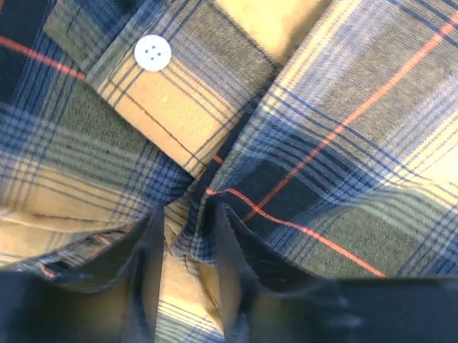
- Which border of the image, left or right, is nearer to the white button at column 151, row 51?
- left
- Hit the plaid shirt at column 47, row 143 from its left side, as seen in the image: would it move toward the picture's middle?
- yes
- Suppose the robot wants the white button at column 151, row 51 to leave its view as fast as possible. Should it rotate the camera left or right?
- right
